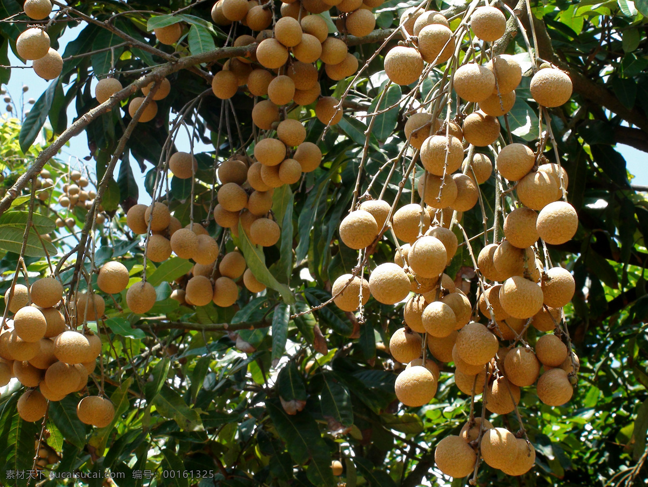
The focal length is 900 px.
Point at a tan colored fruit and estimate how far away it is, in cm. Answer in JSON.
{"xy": [415, 386], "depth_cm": 51.7}
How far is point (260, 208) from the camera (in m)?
0.808
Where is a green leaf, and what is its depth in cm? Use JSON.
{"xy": [260, 266], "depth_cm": 79.0}
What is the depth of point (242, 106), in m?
1.052
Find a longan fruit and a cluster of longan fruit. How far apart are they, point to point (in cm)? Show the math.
Longan fruit: at (551, 87), depth: about 53.5 cm
Cluster of longan fruit: at (493, 262), depth: about 52.9 cm
Difference in the image plane: about 11.0 cm
Depth difference = 53.5 - 52.9 = 0.6 cm
Straight-line distance = sqrt(difference in the image plane^2 + depth difference^2) = sqrt(11.0^2 + 0.6^2) = 11.0 cm
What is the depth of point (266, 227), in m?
0.795
